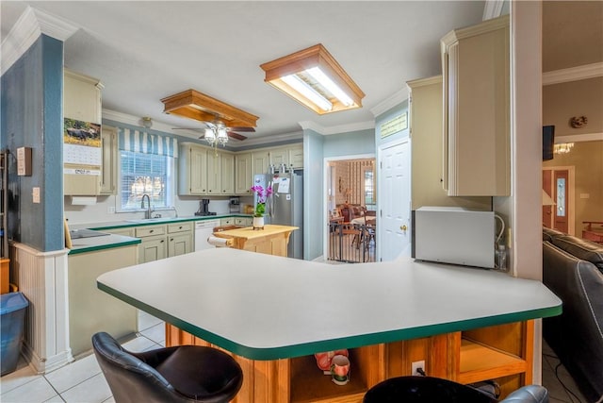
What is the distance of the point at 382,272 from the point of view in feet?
4.40

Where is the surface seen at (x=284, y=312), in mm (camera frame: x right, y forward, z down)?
(-59, 870, 377)

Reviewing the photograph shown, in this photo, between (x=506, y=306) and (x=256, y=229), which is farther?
(x=256, y=229)

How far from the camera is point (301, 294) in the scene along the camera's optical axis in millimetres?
1028

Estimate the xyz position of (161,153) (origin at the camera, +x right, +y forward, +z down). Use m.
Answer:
(-2.44, 4.48, -0.84)

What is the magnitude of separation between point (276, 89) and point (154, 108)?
1939 millimetres

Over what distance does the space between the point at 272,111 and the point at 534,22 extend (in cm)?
311

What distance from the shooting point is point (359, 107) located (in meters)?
3.28

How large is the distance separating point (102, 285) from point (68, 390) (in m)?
1.25

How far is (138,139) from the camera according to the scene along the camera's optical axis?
4.11 metres

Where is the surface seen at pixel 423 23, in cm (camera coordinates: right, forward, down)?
(90, 189, -131)

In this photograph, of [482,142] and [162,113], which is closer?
[482,142]

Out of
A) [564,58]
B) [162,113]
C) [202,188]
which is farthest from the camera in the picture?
[202,188]

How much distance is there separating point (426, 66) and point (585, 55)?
1.53m

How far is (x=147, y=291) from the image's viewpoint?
42.2 inches

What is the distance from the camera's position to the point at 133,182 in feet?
13.8

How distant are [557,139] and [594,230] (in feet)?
8.36

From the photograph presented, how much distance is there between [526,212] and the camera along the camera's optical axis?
1.26 metres

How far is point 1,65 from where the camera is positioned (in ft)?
7.63

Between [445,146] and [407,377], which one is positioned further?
[445,146]

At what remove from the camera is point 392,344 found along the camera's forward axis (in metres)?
0.98

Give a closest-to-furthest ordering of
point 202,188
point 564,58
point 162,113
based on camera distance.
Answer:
1. point 564,58
2. point 162,113
3. point 202,188

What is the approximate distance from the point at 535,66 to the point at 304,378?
1.77 meters
